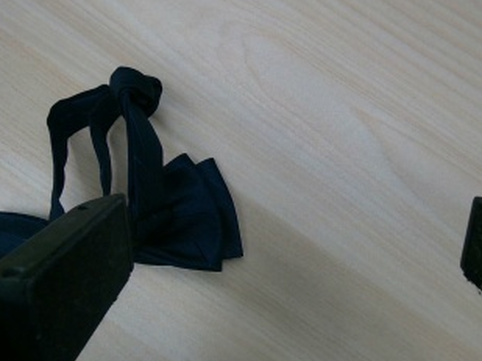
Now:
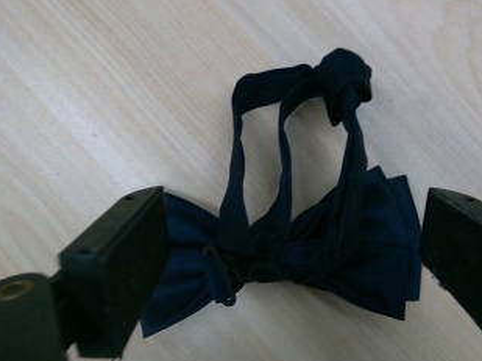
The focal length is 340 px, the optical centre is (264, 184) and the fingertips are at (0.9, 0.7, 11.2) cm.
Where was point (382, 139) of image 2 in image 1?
[190, 133]
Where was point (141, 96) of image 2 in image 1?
out of view
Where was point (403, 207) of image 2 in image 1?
[210, 182]
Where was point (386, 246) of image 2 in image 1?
[198, 215]
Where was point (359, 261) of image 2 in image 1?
[179, 231]
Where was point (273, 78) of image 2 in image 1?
[84, 100]
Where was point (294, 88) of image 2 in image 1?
[97, 104]
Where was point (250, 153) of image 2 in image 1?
[82, 166]
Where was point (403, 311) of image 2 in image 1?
[220, 265]
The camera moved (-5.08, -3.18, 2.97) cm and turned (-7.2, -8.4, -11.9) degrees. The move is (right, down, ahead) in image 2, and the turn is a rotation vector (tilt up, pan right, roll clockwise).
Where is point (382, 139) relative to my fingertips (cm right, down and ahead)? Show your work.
Match in image 1: (190, 133)
Lens distortion: small
Without the rotation = (190, 133) rotated by (7.2, 8.4, 11.9) degrees = (256, 81)
Shift in x = 256 - 382 = -126 px
Pixels from centre = 256 - 264 = -8 px
Depth = (focal length × move right - pixels from centre × move ahead) / shift = (340 × (-5.08) - (-8) × 2.97) / (-126) = (-1727.2 - (-23.76)) / (-126) = -1703.44 / (-126) = 13.5 cm
Right of the camera = (x - centre x) × depth / focal length = (382 - 264) × 13.5 / 340 = 4.7 cm
Down from the camera = (y - centre y) × depth / focal length = (139 - 184) × 13.5 / 340 = -1.8 cm
Offset = (right, down, depth) - fingertips = (4.7, -1.8, 13.5) - (0.9, 0.7, 11.2) = (3.8, -2.5, 2.3) cm
Would the fingertips close on that exact spot? no
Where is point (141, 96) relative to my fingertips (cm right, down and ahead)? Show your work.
Match in image 1: out of view, so can't triangulate
Depth ≈ 14.1 cm
Right of the camera = (x - centre x) × depth / focal length = (141 - 264) × 14.1 / 340 = -5.1 cm
Down from the camera = (y - centre y) × depth / focal length = (96 - 184) × 14.1 / 340 = -3.6 cm
Offset = (right, down, depth) - fingertips = (-5.1, -3.6, 14.1) - (0.9, 0.7, 11.2) = (-6.0, -4.3, 2.9) cm
Would the fingertips close on that exact spot? no
